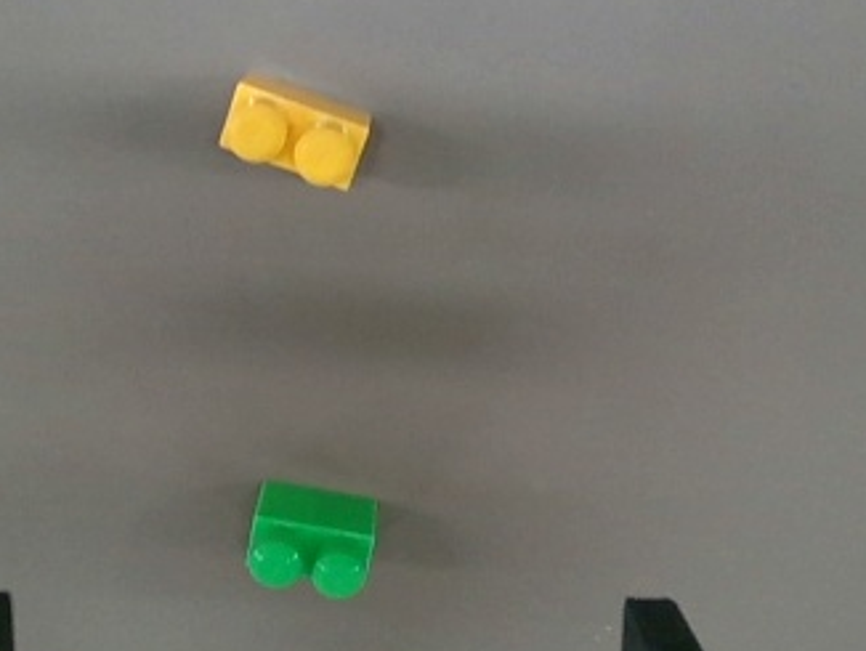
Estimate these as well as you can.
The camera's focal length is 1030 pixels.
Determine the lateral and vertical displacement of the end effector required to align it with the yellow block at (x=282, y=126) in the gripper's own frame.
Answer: 3.7 cm to the left, 8.2 cm up
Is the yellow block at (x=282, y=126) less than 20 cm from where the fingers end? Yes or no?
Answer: no
